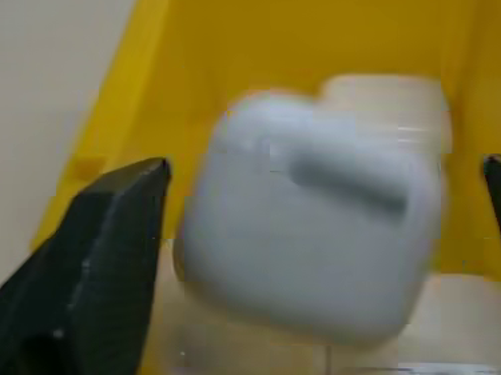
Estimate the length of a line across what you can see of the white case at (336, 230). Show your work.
Actual span ≈ 4.4 cm
Edges: (197, 180), (428, 263)
Apparent span = √((428 - 197)² + (263 - 180)²) = 245 px
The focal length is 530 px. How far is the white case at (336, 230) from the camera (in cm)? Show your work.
Depth = focal length · actual span / apparent span = 530 · 4.4 / 245 = 9.5 cm
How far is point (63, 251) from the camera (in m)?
0.06
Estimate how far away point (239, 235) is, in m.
0.09
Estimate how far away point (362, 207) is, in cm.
9.0
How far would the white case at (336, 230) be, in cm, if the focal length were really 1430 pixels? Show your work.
Depth = focal length · actual span / apparent span = 1430 · 4.4 / 245 = 25.7 cm
